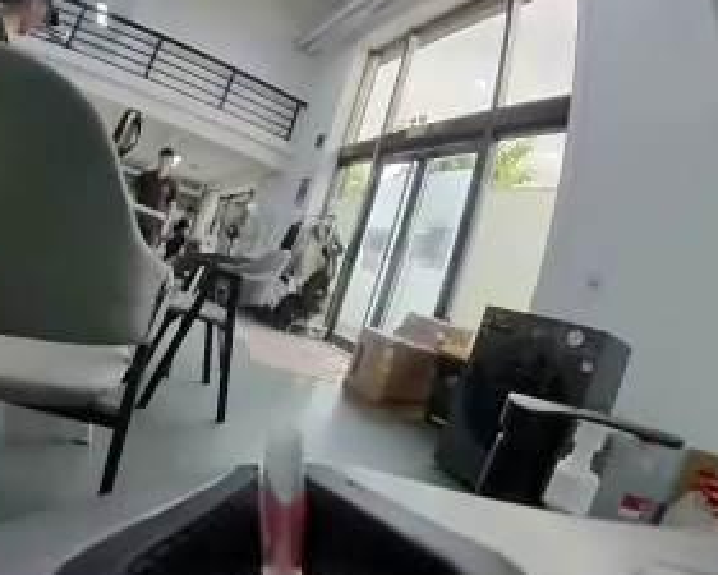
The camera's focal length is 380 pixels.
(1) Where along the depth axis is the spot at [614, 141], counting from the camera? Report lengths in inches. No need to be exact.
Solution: roughly 93in
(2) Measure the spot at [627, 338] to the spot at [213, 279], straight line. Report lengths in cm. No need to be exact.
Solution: roughly 226cm
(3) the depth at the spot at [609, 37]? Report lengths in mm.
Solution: roughly 2455mm
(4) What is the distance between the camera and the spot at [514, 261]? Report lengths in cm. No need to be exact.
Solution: roughly 315cm
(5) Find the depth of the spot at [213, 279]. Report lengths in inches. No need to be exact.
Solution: roughly 55in
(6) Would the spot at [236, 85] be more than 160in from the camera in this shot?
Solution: yep
